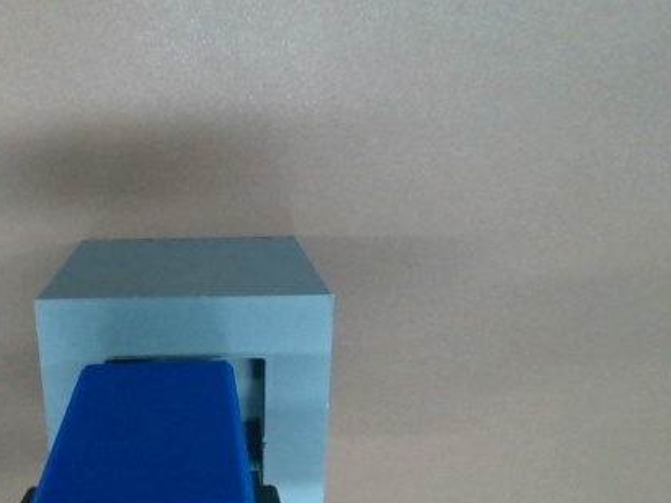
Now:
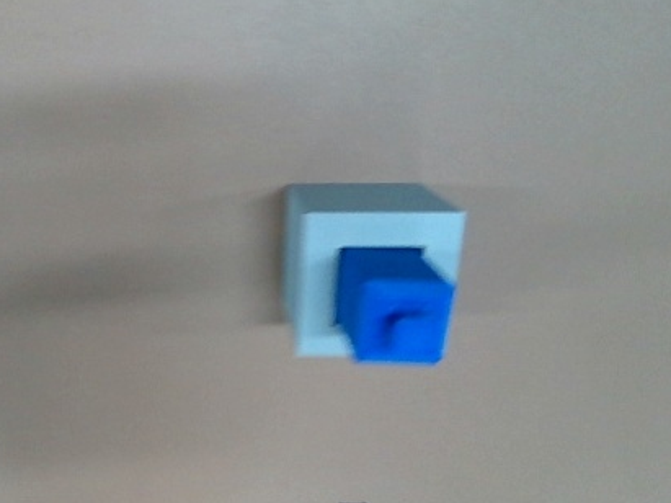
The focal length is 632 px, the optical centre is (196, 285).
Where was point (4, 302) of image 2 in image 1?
out of view
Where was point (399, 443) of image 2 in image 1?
out of view
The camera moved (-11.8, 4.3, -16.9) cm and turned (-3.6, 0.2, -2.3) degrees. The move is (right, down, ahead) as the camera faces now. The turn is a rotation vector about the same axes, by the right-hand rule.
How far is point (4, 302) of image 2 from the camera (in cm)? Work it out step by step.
In image 1: out of view, so can't triangulate
Depth: about 47.0 cm
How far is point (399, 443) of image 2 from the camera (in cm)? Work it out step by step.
In image 1: out of view, so can't triangulate
Depth: about 50.9 cm
